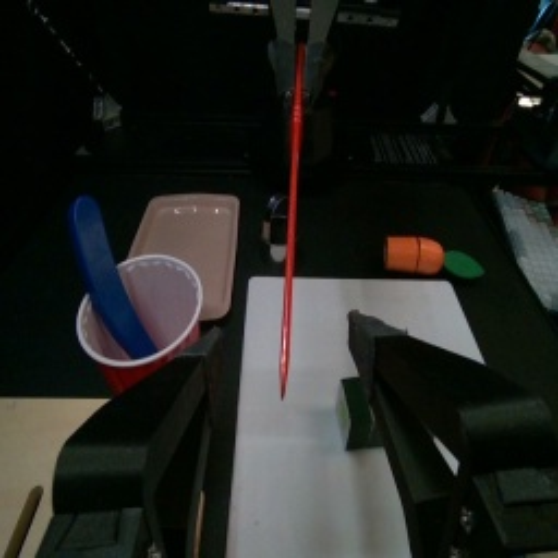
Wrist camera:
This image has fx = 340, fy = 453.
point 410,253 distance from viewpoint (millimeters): 423
